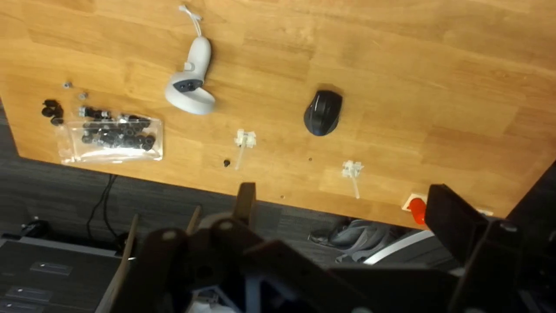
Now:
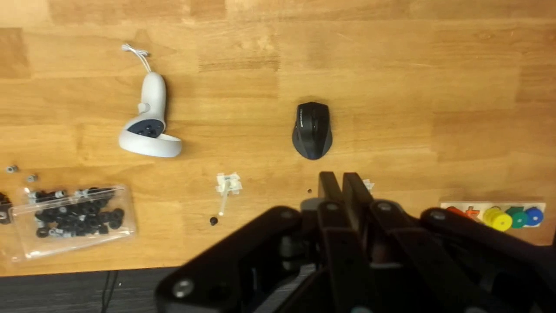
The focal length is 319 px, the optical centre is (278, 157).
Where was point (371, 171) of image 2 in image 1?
[364, 157]
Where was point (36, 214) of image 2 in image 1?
[84, 125]
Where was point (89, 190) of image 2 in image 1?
[130, 117]
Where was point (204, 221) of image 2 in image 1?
[219, 160]
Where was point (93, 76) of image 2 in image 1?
[148, 25]
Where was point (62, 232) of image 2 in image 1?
[103, 142]
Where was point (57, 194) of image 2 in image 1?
[103, 114]
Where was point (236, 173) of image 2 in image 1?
[253, 132]
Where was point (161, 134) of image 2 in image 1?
[198, 88]
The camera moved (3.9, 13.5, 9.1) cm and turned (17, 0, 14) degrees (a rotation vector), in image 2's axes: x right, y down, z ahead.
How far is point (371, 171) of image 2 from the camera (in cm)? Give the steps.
Same point in image 1: (364, 157)
Lens distortion: small
With the camera's turn undone = (364, 157) rotated by (-17, 0, -14) degrees = (376, 231)
Shift in y = 231 − 171 = 60 px
Pixels from centre = 231 − 157 = 74 px
Depth = (focal length × move down − pixels from centre × move ahead) / shift = (319 × 13.5 − 74 × 9.1) / 60 = (4306.5 − 673.4) / 60 = 3633.1 / 60 = 60.6 cm
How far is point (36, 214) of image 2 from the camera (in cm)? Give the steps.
Same point in image 1: (84, 125)
Lens distortion: small
With the camera's turn undone = (84, 125) rotated by (-17, 0, -14) degrees = (87, 270)
Shift in y = 270 − 214 = 56 px
Pixels from centre = 270 − 157 = 113 px
Depth = (focal length × move down − pixels from centre × move ahead) / shift = (319 × 13.5 − 113 × 9.1) / 56 = (4306.5 − 1028.3) / 56 = 3278.2 / 56 = 58.5 cm
